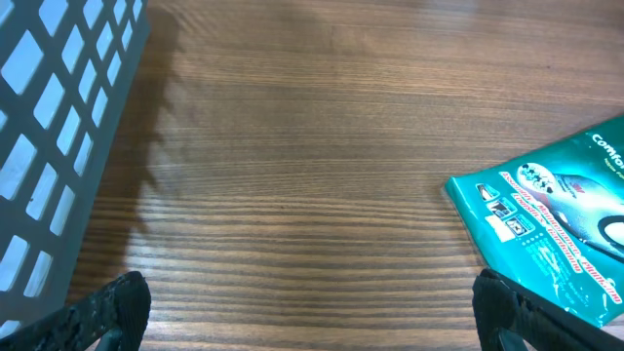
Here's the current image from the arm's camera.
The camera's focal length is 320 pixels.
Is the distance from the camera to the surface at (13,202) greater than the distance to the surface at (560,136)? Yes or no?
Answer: no
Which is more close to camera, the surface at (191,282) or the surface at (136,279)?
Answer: the surface at (136,279)
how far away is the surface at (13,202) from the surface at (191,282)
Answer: roughly 104 mm
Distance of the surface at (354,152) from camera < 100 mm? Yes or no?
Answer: no
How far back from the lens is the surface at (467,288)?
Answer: roughly 229 mm
